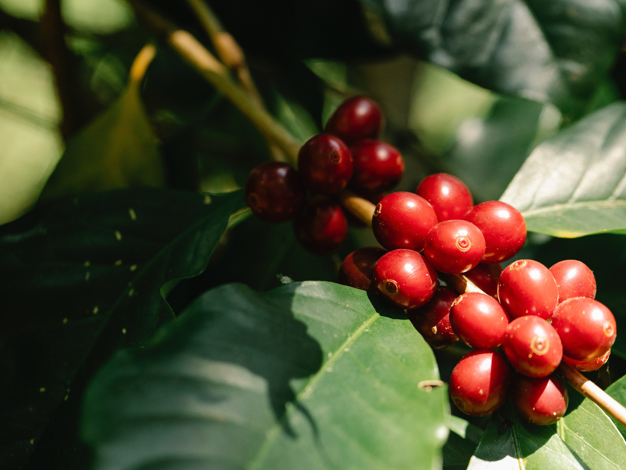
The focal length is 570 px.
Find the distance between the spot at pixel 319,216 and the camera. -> Close to 0.160 meters.
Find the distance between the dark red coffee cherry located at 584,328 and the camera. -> Close to 0.122 meters.
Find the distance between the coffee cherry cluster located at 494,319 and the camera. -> Close to 0.127 meters.
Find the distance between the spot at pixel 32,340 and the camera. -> Close to 0.155 meters.
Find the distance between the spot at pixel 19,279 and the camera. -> Close to 0.163 meters.
